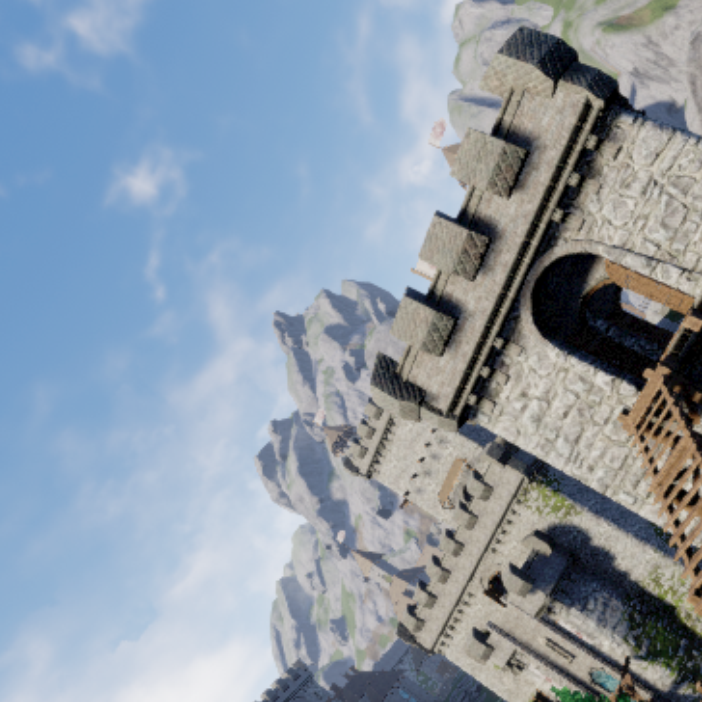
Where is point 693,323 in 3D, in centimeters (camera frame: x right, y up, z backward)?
(799, 62, -1386)

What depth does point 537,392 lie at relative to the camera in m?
18.6

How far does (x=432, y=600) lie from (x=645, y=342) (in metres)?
35.9

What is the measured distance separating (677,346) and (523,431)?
5.15 metres

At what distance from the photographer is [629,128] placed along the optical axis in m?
16.4

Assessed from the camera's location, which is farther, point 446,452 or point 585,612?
point 446,452

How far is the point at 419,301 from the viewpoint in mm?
19199

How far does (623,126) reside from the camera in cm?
1649

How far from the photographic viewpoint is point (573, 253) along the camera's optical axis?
18188 millimetres

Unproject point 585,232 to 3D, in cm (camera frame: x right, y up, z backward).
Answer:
(670, 327, -1730)

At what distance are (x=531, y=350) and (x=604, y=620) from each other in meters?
33.2

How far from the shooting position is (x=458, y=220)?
61.4 ft

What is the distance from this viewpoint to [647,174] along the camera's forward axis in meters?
16.3

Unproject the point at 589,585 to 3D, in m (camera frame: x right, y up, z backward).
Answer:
(17.98, -17.49, -43.37)

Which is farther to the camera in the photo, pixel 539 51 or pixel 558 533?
pixel 558 533

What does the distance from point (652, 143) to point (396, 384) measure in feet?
32.8

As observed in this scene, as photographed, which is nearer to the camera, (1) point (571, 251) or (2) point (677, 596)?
(1) point (571, 251)

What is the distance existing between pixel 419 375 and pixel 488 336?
8.72 ft

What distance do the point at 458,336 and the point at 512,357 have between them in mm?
1793

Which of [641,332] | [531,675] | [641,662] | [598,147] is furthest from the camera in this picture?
[531,675]

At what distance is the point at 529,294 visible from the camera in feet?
59.8

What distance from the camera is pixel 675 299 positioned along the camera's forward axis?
16.9 meters

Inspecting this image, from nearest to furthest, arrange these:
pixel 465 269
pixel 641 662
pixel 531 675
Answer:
pixel 465 269 < pixel 641 662 < pixel 531 675
